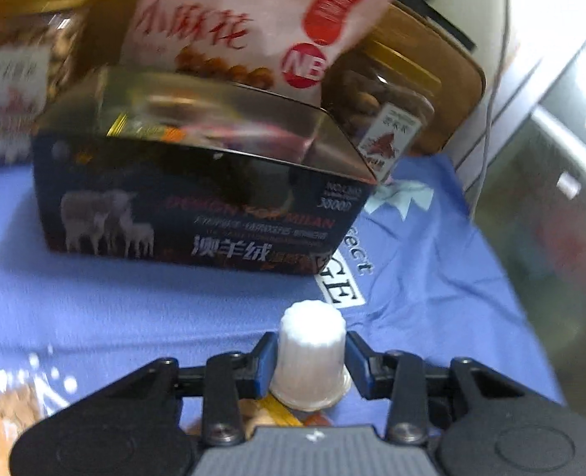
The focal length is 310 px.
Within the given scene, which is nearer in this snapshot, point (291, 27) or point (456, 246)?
point (291, 27)

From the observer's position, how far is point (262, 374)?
9.7 centimetres

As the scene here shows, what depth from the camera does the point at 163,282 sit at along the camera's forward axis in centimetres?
17.3

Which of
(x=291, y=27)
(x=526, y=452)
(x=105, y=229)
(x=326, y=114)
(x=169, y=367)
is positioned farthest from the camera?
(x=326, y=114)

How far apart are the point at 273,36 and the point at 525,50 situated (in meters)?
0.479

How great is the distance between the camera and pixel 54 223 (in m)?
0.140

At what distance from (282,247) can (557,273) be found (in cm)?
45.9

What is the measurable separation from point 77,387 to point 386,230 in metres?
0.293

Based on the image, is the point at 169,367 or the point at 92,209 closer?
the point at 169,367

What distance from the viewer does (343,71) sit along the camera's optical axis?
0.979 ft

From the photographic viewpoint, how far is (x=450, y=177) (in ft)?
1.528

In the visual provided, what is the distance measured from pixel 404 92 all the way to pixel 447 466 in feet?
1.029

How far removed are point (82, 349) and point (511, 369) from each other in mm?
365

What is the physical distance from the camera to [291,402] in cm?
13.3

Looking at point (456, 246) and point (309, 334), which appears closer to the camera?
point (309, 334)

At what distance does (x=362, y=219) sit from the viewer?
1.002ft

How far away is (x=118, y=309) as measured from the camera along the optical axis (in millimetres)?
148

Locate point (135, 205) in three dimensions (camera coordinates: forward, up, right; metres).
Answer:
(0.149, 0.018, -0.083)

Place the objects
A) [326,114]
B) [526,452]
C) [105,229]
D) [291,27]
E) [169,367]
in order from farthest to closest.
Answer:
[326,114], [291,27], [105,229], [169,367], [526,452]

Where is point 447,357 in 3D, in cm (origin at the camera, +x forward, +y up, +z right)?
(21.8, -9.6, 12.5)

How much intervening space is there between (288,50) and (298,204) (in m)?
0.150

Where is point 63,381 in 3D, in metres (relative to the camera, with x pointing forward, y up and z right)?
(0.106, -0.064, -0.112)

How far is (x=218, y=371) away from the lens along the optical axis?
0.278 feet
